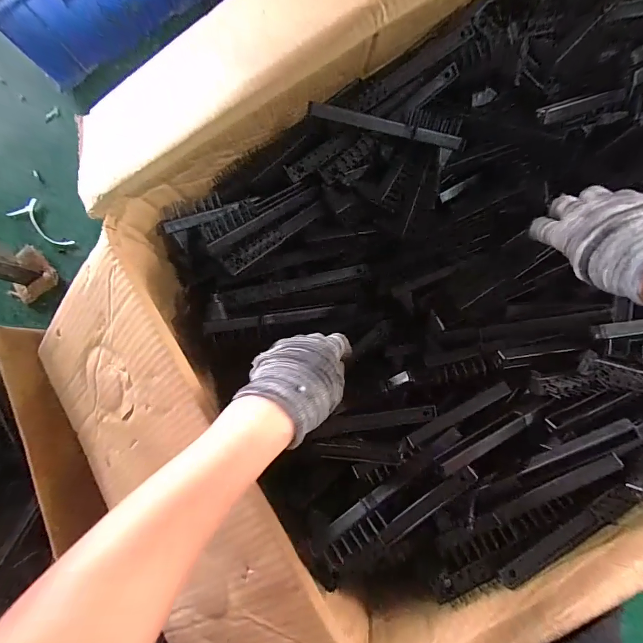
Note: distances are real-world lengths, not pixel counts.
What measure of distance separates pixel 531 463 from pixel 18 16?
0.887 m

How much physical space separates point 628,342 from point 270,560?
1.255 feet

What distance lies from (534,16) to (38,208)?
773mm

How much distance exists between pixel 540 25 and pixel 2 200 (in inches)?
32.66

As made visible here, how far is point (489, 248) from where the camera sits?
1.390ft

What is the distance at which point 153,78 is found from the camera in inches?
18.22

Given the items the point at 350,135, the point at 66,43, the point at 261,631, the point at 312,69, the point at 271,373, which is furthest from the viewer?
the point at 66,43

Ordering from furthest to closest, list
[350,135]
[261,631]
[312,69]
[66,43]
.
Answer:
[66,43] → [350,135] → [312,69] → [261,631]

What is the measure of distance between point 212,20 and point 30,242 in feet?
1.525

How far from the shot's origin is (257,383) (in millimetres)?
272

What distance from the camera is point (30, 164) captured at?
2.097ft

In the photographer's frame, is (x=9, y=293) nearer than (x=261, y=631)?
No

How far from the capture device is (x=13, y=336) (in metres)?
0.431

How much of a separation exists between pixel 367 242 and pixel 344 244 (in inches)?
1.09

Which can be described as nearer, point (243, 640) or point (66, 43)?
point (243, 640)

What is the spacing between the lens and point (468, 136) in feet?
1.356

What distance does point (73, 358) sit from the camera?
1.338ft

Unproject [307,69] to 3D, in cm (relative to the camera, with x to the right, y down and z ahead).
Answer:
(-1.4, -24.6, 35.3)

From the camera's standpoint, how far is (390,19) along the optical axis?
13.56 inches

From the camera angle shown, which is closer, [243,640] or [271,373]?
[271,373]

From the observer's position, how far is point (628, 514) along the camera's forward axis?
13.54 inches

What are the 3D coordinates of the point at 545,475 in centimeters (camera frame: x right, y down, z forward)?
(21.1, 14.5, 34.0)

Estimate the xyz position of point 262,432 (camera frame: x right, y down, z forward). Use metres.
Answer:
(-0.042, 0.078, 0.253)
